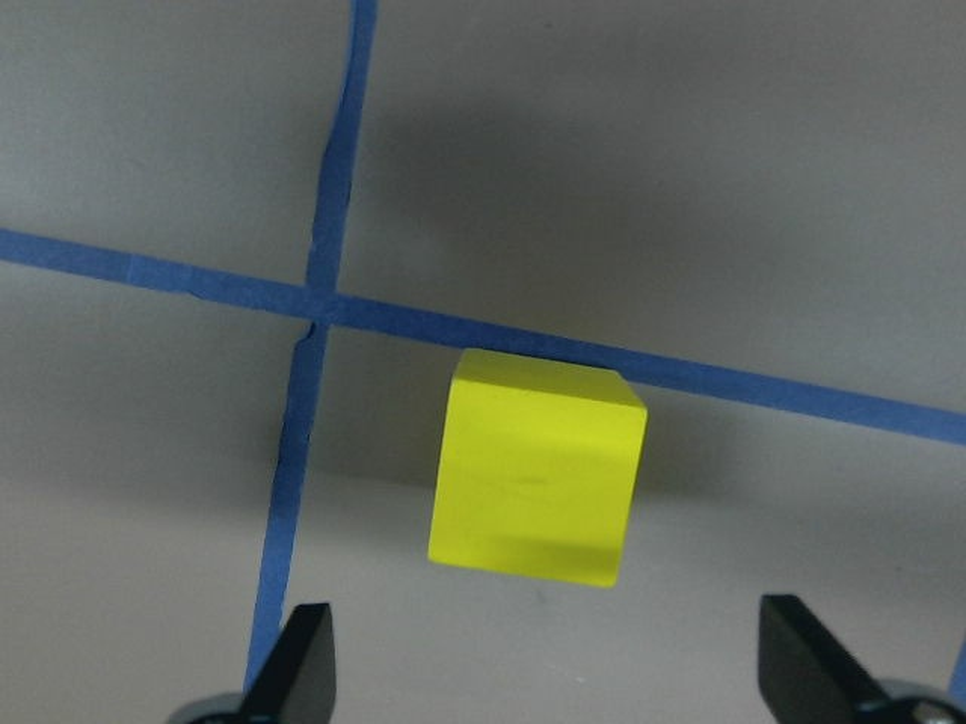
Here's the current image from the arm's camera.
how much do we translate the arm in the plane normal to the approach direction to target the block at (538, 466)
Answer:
0.0 inches left, 1.3 inches up
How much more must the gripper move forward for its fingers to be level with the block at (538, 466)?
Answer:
about 0.3 inches
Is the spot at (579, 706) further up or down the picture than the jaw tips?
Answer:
down
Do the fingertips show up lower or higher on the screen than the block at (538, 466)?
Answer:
lower
